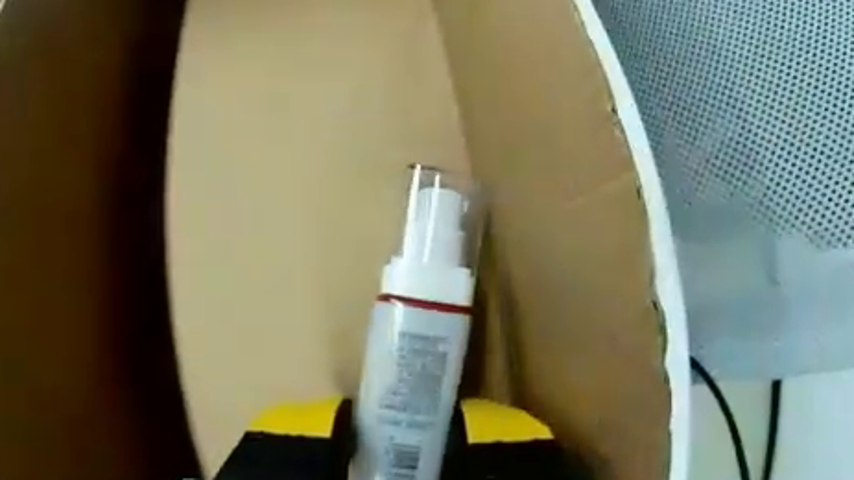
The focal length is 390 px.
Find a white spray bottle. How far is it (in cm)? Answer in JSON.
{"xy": [414, 383], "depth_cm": 9.3}
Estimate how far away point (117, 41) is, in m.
0.126
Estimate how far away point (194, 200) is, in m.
0.137
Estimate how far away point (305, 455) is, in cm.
7.4
